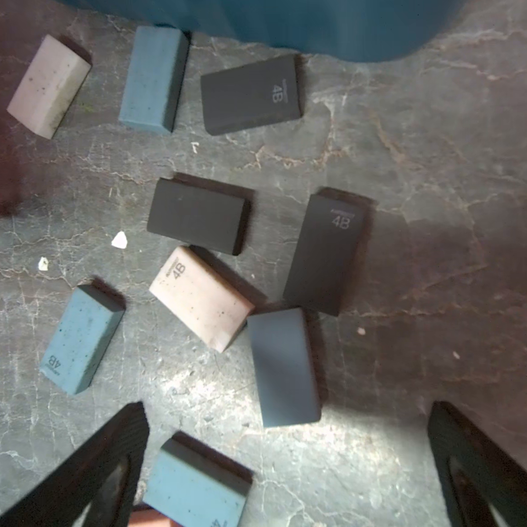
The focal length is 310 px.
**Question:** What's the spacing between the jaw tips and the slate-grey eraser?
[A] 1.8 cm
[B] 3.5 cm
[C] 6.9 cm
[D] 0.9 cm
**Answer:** B

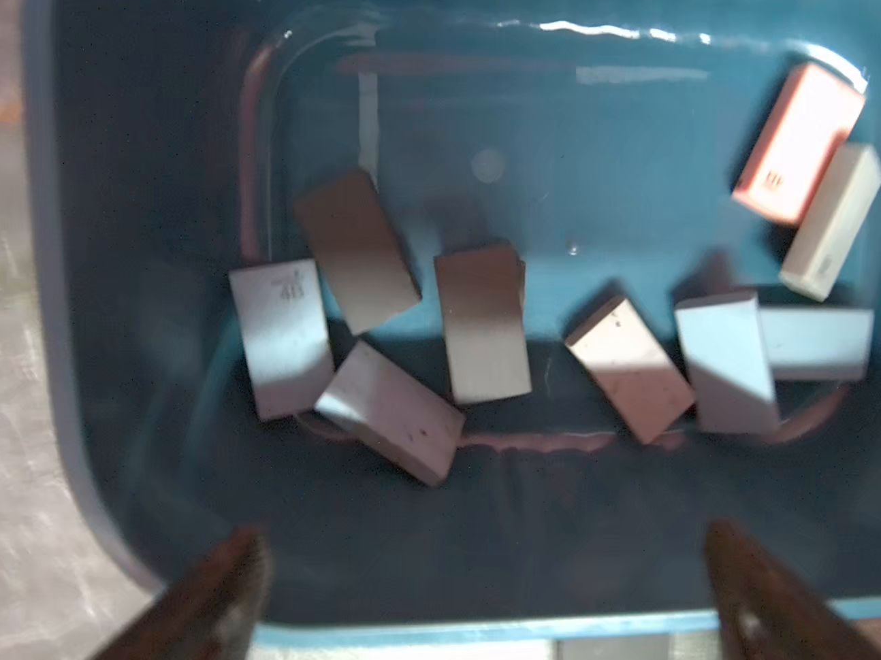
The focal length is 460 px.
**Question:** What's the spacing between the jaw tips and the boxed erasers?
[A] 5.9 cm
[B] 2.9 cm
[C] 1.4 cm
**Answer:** A

